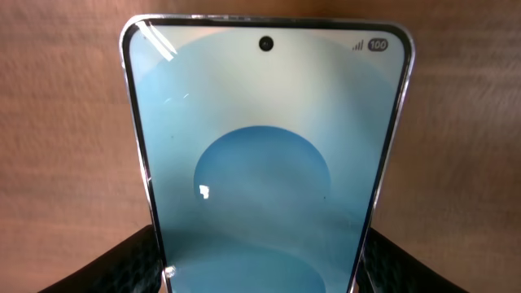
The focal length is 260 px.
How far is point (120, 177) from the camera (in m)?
0.092
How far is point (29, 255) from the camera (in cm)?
10.8
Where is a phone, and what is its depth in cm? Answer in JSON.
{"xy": [266, 94], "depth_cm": 6.5}
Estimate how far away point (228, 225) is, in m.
0.080
